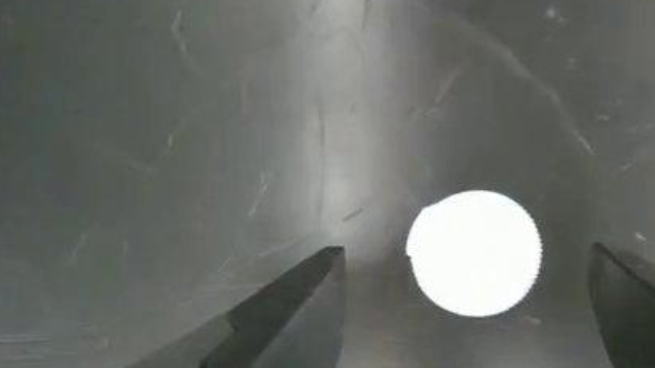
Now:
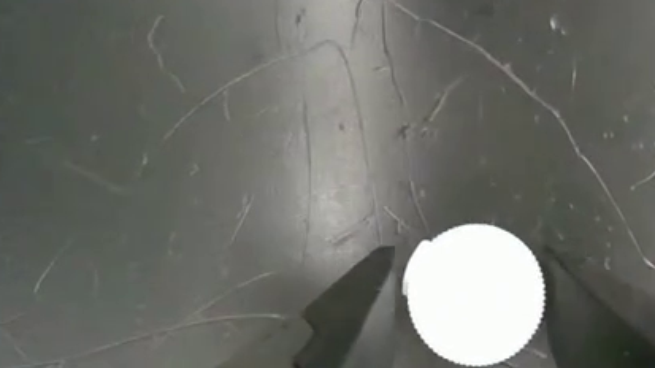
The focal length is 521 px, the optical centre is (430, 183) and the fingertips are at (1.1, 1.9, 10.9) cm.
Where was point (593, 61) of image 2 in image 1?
[590, 46]
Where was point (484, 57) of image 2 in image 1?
[486, 44]
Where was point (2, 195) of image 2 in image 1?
[31, 176]
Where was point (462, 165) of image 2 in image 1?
[466, 144]
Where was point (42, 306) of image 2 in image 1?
[73, 276]
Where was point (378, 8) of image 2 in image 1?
out of view
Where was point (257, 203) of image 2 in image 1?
[274, 181]
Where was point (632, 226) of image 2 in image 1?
[626, 202]
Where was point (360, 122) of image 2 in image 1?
[371, 105]
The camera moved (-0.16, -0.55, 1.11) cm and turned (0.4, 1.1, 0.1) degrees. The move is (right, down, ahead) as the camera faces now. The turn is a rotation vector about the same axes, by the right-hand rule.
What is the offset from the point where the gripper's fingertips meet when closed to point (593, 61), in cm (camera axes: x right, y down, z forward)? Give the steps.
Same point in image 1: (590, 46)
Lens distortion: small
Corrected for the turn = (590, 46) rotated by (-0.4, -1.1, -0.1) degrees = (579, 50)
Disparity in x = 579 - 593 = -14 px
Pixels from centre = 579 - 430 = 149 px
Depth = (focal length × move right - pixels from centre × move ahead) / disparity = (521 × (-0.16) - 149 × 1.11) / (-14) = (-83.36 - 165.39) / (-14) = -248.75 / (-14) = 17.8 cm
Right of the camera = (x - centre x) × depth / focal length = (593 - 430) × 17.8 / 521 = 5.6 cm
Down from the camera = (y - centre y) × depth / focal length = (61 - 183) × 17.8 / 521 = -4.2 cm
From the fingertips = (right, down, depth) - fingertips = (5.6, -4.2, 17.8) - (1.1, 1.9, 10.9) = (4.5, -6.1, 6.9) cm
If I closed now, would that point be between the fingertips? no
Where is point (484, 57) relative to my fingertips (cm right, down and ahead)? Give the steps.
Same point in image 1: (486, 44)
Lens distortion: small
Corrected for the turn = (486, 44) rotated by (-0.4, -1.1, -0.1) degrees = (476, 48)
Disparity in y = 48 - 57 = -9 px, too small to triangulate
Depth by eye ≈ 16.7 cm
Right of the camera = (x - centre x) × depth / focal length = (484 - 430) × 16.7 / 521 = 1.7 cm
Down from the camera = (y - centre y) × depth / focal length = (57 - 183) × 16.7 / 521 = -4.0 cm
From the fingertips = (right, down, depth) - fingertips = (1.7, -4.0, 16.7) - (1.1, 1.9, 10.9) = (0.6, -5.9, 5.8) cm
If I closed now, would that point be between the fingertips? no
